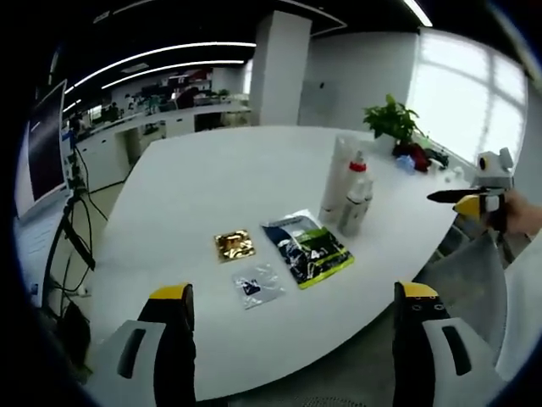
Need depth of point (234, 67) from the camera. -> Estimated at 397.5 cm.
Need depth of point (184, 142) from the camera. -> Estimated at 77.2 cm.
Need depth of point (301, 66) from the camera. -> Estimated at 221.0 cm.
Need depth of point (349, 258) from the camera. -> Estimated at 30.2 cm.
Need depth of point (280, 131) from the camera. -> Estimated at 104.4 cm.
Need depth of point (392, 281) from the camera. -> Estimated at 26.4 cm.
